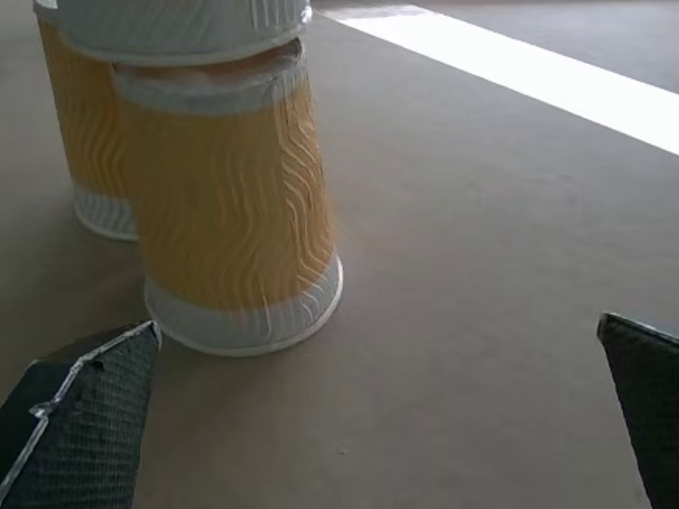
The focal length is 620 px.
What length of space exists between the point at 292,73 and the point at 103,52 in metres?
0.048

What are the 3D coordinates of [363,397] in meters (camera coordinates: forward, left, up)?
(0.180, -0.007, -0.042)

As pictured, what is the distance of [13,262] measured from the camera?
0.231m

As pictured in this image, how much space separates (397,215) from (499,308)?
62 millimetres

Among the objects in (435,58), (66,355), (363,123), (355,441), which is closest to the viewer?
(66,355)

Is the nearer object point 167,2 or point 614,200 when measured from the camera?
point 167,2

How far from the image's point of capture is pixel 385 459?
164 millimetres

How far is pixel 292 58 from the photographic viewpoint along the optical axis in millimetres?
164

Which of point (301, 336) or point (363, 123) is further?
point (363, 123)

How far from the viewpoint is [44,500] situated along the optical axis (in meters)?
0.063

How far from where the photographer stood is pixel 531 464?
0.161m

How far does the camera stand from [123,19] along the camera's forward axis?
0.149 m

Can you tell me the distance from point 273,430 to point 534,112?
0.220 m

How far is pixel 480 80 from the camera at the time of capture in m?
0.344

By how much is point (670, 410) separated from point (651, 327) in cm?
1.2

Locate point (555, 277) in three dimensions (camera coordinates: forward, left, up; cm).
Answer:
(21.5, -7.5, -0.8)

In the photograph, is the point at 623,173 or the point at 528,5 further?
the point at 528,5

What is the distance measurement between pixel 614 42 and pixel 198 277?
31.4 cm

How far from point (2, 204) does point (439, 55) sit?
0.252 meters

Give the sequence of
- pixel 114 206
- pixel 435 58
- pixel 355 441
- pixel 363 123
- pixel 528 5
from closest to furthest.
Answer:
pixel 355 441 → pixel 114 206 → pixel 363 123 → pixel 435 58 → pixel 528 5

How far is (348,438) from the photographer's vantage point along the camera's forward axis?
0.556 feet

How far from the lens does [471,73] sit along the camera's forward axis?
35.0cm

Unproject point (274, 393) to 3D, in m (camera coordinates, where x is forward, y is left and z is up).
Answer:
(0.181, 0.019, -0.041)
